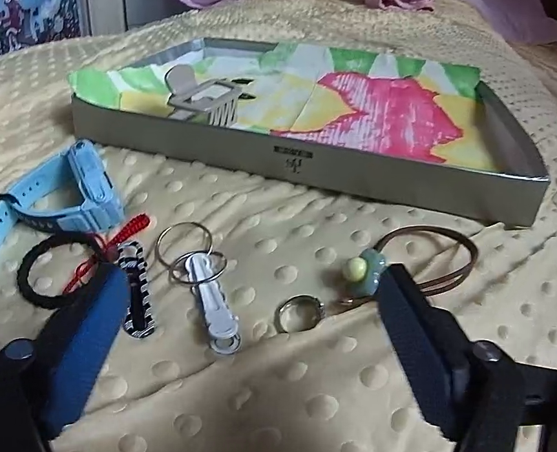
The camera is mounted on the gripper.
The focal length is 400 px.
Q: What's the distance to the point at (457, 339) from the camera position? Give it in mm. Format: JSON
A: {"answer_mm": 80}
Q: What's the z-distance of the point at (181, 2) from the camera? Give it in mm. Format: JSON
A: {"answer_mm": 1282}
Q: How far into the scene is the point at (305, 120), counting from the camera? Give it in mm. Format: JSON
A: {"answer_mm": 330}
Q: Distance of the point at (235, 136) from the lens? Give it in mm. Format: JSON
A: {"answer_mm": 234}
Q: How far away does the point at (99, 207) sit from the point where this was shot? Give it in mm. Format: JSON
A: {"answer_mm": 196}
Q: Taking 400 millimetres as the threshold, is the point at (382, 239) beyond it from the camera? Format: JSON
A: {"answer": false}
